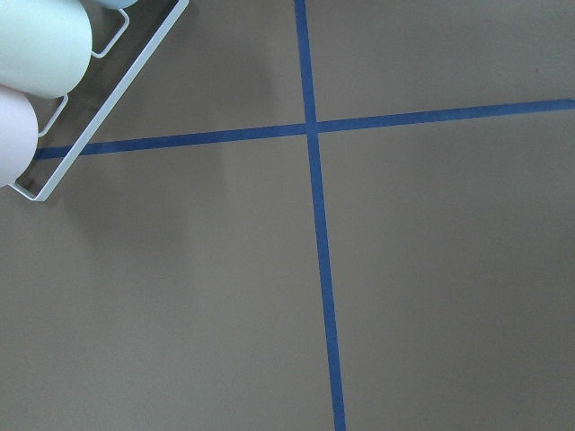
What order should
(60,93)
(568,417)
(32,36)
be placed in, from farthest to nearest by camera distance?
(568,417), (60,93), (32,36)

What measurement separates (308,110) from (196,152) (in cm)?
10.7

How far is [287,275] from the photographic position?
1.217 feet

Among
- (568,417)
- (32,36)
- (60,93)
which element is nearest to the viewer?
(32,36)

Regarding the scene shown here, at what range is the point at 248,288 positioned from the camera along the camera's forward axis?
0.371 metres

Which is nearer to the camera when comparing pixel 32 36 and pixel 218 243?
pixel 32 36

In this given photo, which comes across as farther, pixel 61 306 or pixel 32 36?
pixel 61 306

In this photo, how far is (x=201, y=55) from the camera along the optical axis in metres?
0.375

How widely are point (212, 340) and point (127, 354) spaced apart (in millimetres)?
77

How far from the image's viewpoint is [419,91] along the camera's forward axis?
37.3cm

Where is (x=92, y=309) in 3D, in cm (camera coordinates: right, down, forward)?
(-17.4, 8.1, 37.2)

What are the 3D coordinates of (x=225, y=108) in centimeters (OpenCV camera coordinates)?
(-5.6, -9.8, 37.4)

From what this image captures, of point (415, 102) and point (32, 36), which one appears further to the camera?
point (415, 102)

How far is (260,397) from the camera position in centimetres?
36.9

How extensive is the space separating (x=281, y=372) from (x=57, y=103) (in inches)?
12.26

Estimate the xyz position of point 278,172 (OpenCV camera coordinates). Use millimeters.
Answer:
(-8, -40, 373)

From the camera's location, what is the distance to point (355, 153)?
0.372 meters

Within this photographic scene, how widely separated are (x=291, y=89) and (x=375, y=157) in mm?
97

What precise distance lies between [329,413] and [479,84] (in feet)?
1.053

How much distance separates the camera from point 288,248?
37.1 cm

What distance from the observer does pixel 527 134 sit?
0.371 meters

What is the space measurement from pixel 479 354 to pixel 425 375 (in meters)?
0.051

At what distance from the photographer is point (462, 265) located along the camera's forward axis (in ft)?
1.213
